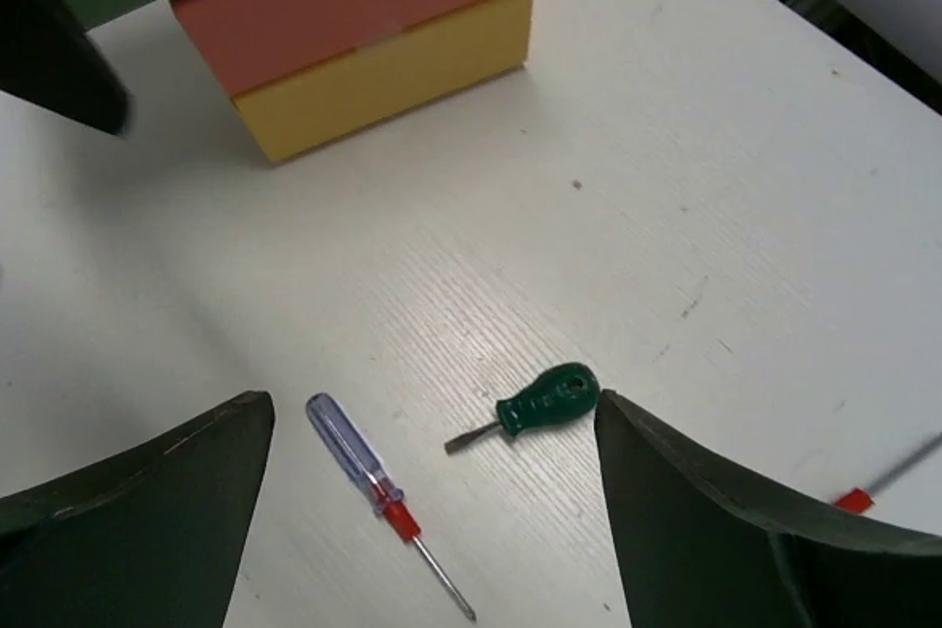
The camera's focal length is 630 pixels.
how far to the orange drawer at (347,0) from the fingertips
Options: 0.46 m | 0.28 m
0.28 m
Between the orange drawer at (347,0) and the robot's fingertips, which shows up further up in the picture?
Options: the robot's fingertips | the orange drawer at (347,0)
the orange drawer at (347,0)
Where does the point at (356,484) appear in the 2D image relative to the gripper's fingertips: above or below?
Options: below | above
below
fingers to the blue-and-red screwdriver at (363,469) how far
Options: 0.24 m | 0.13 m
0.24 m
